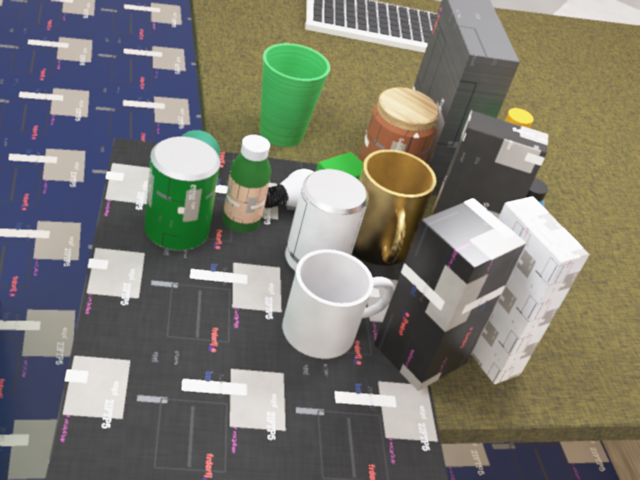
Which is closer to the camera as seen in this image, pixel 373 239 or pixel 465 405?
pixel 465 405

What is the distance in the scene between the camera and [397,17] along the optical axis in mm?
1463

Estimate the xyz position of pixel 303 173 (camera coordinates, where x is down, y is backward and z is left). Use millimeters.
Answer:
(-81, -1031, 20)

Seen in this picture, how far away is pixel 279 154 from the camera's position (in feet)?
3.713

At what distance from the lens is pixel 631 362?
0.977 m

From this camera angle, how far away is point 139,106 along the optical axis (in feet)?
8.709

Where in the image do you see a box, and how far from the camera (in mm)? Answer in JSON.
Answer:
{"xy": [447, 291], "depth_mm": 797}

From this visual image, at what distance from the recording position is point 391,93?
1.064 meters

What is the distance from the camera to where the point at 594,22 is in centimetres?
166.1

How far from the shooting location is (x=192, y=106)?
2714 millimetres

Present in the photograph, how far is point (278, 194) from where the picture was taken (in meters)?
1.015

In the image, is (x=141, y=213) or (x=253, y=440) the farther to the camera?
(x=141, y=213)

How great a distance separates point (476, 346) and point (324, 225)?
0.211 metres

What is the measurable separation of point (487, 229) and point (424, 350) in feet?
0.459

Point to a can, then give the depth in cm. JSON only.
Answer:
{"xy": [181, 193], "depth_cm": 89.7}

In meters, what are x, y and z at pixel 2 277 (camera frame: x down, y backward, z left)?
(0.090, -2.031, 0.760)

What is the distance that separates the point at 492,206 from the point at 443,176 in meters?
0.166

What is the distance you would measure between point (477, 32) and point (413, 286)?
14.77 inches

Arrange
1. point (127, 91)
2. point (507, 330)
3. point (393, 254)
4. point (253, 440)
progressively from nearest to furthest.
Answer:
point (253, 440), point (507, 330), point (393, 254), point (127, 91)
